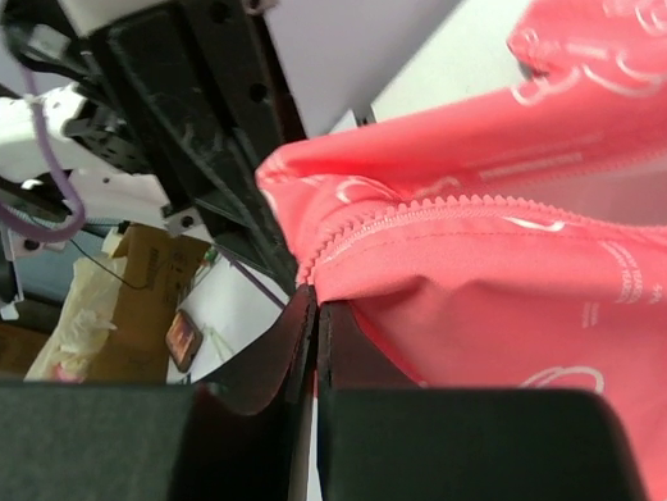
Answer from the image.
Query: Of the spot at pixel (383, 228) and the spot at pixel (218, 163), which lies nearer to the camera?
Result: spot at pixel (383, 228)
Query: am i right that the zipper teeth near (447, 208) is further from camera than the spot at pixel (14, 458)
True or false?
Result: True.
Query: farther from camera: the spot at pixel (103, 137) or the spot at pixel (528, 318)?
Result: spot at pixel (103, 137)
Query: Estimate the camera's range to the spot at pixel (469, 277). Give it in metres. Leave out the unit.
Result: 0.122
